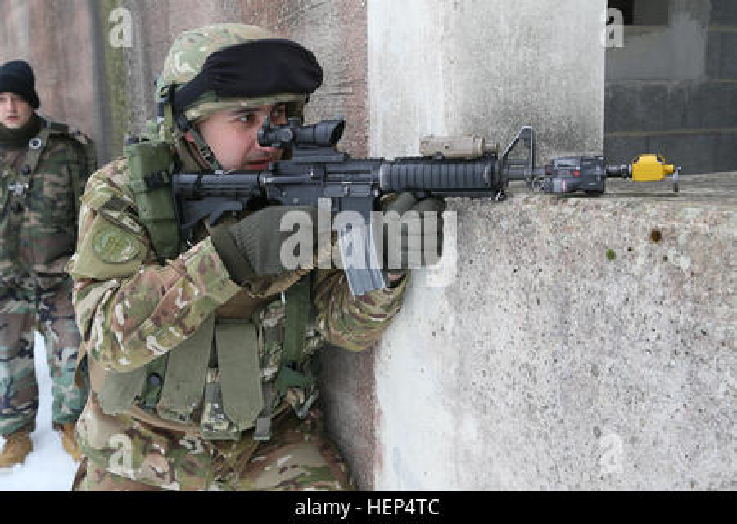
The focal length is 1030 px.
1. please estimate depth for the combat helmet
6.0ft
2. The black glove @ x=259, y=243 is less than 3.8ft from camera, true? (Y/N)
N
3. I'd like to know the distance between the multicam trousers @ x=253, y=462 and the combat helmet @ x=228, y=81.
2.5ft
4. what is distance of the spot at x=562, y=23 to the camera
5.4ft
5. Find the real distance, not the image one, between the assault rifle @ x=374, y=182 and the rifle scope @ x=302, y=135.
0.5ft
